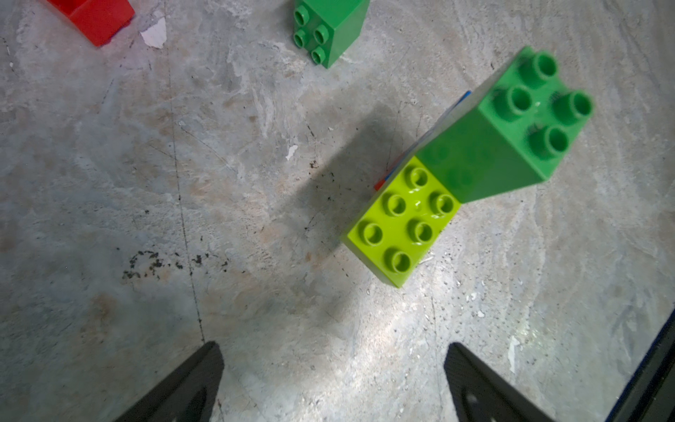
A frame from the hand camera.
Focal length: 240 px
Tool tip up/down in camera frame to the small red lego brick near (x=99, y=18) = up
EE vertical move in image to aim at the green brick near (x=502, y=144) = up
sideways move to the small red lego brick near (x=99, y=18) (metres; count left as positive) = +0.134
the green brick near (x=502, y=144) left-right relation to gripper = right
